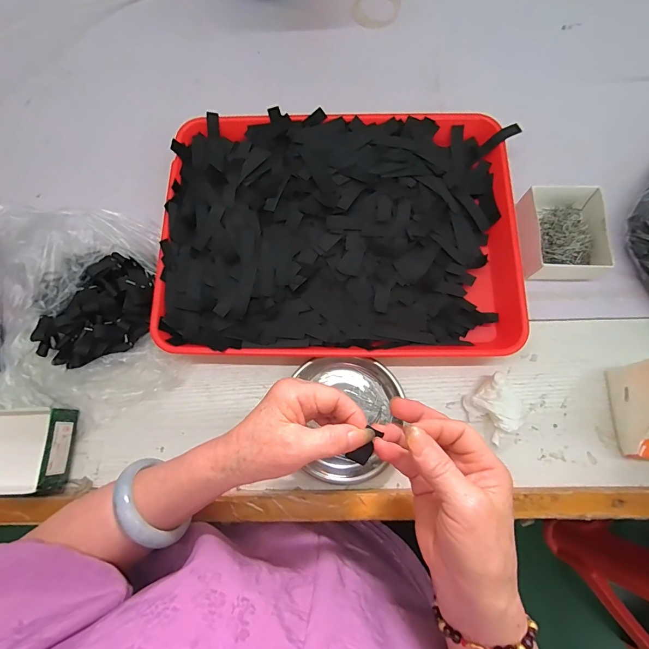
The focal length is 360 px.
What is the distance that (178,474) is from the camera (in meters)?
0.28

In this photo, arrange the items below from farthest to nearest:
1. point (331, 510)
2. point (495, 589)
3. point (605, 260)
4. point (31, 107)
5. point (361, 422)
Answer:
point (31, 107)
point (605, 260)
point (331, 510)
point (361, 422)
point (495, 589)

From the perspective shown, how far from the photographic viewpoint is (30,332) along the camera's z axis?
406 millimetres

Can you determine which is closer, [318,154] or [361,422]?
[361,422]

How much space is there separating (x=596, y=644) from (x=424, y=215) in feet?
4.23

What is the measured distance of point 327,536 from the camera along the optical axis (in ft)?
1.13

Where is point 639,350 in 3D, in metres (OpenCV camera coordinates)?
(0.355, 0.030, 0.411)

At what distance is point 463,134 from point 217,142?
0.31 meters

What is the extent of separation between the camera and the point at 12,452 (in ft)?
1.34

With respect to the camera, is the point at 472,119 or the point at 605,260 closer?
the point at 605,260

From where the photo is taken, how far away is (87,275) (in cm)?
40.7

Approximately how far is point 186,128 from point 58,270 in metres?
0.23

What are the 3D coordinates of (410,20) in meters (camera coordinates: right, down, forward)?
(0.125, -0.441, 0.529)

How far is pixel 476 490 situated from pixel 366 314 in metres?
0.22

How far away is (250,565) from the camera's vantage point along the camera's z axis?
27.3 centimetres

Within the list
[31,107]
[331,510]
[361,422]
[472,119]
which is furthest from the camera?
[31,107]

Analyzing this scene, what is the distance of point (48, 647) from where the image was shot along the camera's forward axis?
7.98 inches

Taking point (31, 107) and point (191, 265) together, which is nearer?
point (191, 265)

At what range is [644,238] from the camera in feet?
1.33

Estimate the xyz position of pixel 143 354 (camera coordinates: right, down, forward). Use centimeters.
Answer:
(-19.5, 3.3, 39.3)

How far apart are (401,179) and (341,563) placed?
1.324ft

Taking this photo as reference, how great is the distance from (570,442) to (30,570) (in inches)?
18.91

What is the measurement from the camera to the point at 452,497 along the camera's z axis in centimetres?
22.5
